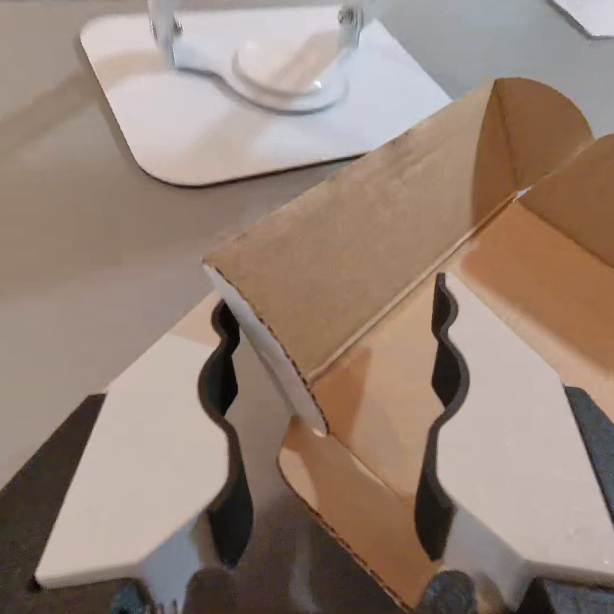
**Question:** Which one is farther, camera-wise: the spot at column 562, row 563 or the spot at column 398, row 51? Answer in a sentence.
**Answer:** Of the spot at column 562, row 563 and the spot at column 398, row 51, the one with the larger depth is the spot at column 398, row 51.

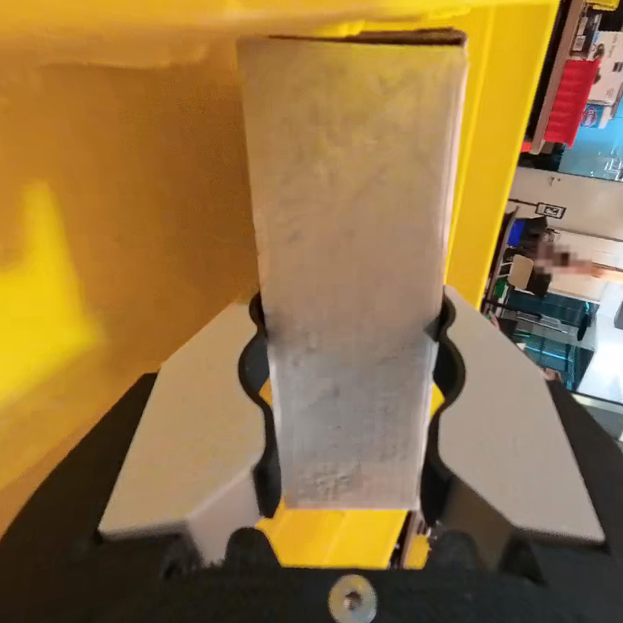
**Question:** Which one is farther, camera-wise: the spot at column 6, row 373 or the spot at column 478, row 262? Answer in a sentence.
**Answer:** Of the spot at column 6, row 373 and the spot at column 478, row 262, the one with the larger depth is the spot at column 478, row 262.

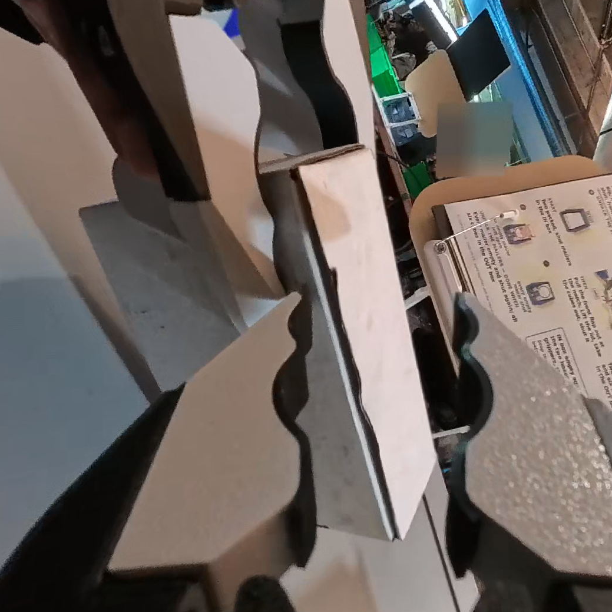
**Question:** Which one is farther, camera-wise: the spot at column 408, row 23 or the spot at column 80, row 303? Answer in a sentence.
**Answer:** Of the spot at column 408, row 23 and the spot at column 80, row 303, the one with the larger depth is the spot at column 408, row 23.

